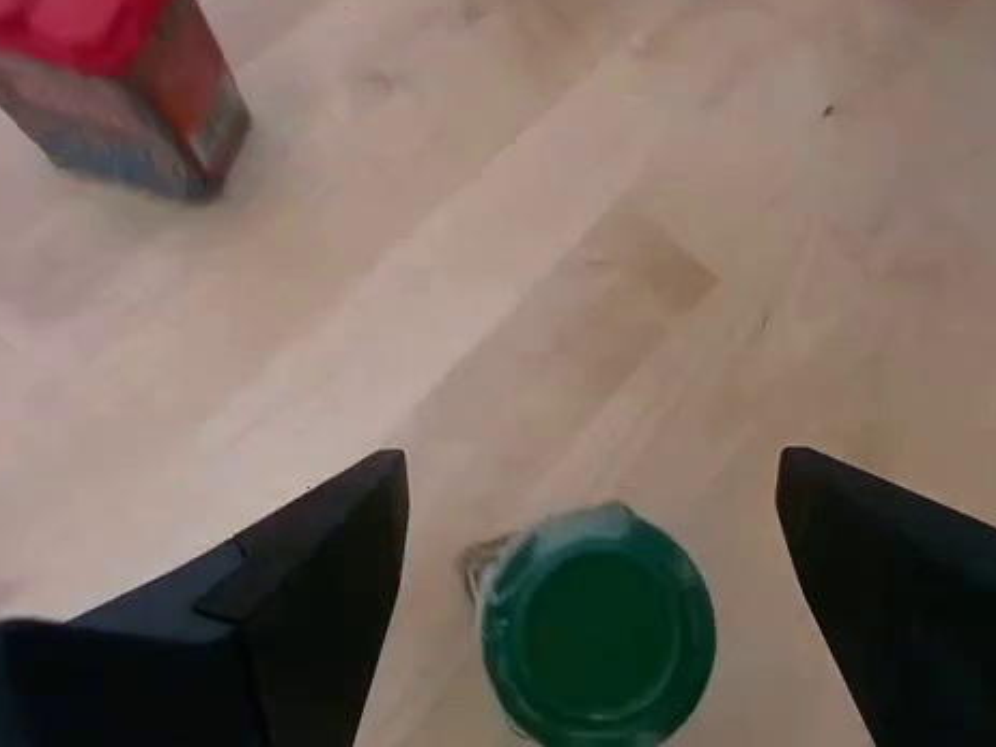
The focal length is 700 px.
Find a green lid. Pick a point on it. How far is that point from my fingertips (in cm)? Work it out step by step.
Where the fingertips would meet: at (586, 488), depth: about 11.0 cm
Green lid: at (601, 623), depth: about 12.6 cm
Forward = object depth - fingertip depth = 12.6 - 11.0 = 1.6 cm
Right of the fingertips: about 0.4 cm
Down from the fingertips: about 2.8 cm
Distance = sqrt(forward^2 + right^2 + down^2) = sqrt(1.6^2 + 0.4^2 + 2.8^2) = 3.2 cm
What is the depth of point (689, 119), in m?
0.280
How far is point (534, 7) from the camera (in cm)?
28.6
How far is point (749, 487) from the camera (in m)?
0.246
